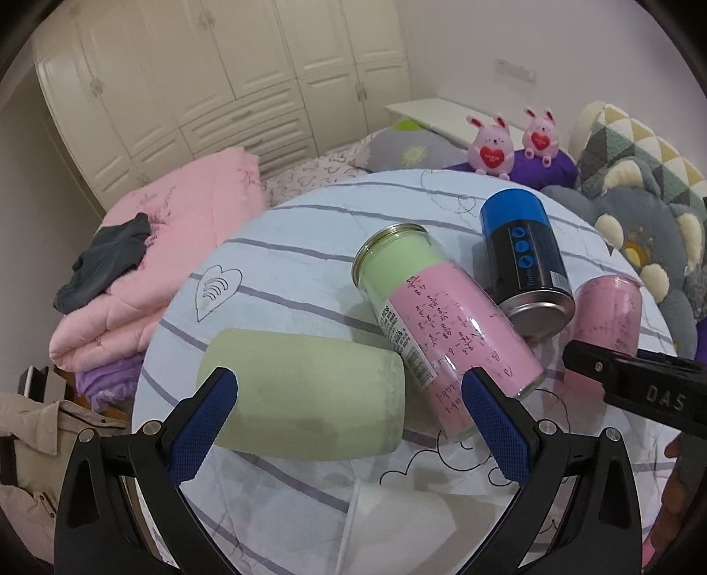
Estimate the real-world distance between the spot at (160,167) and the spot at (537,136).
75.1 inches
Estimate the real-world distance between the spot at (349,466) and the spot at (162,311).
26.3 inches
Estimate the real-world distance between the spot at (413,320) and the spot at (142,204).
47.1 inches
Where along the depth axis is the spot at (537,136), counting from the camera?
20.1 inches
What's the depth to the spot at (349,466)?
5.6 inches
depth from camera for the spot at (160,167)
51.3 inches
